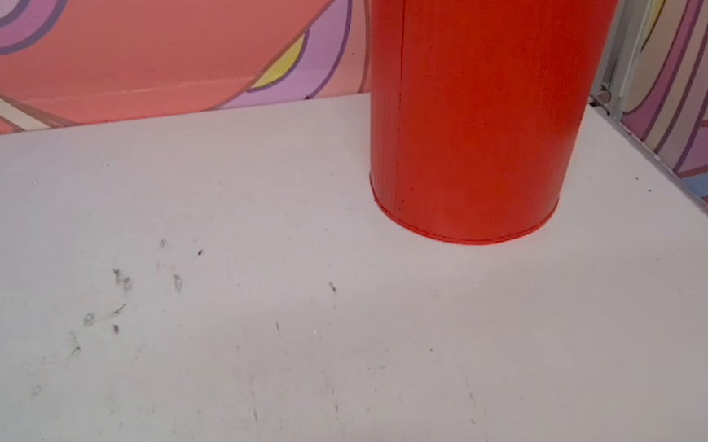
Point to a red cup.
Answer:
(490, 32)

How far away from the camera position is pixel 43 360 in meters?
0.23

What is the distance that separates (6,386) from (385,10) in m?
0.22

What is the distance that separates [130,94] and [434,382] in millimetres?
317

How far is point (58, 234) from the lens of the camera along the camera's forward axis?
0.968ft

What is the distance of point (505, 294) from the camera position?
0.26 metres

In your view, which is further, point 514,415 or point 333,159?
point 333,159

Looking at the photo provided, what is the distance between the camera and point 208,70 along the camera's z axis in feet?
1.39

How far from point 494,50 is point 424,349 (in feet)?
0.40

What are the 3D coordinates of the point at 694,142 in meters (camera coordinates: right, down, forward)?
(0.232, -0.049, 0.375)

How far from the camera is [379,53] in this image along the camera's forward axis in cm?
27.8

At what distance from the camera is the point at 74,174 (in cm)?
33.9

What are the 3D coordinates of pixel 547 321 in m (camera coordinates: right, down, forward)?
(0.087, 0.043, 0.242)

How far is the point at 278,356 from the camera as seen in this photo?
23.0 centimetres

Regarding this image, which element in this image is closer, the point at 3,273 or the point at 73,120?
the point at 3,273

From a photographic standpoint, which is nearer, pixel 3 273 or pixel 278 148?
pixel 3 273

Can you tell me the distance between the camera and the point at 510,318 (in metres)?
0.24

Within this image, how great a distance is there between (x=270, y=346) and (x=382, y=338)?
4.9cm
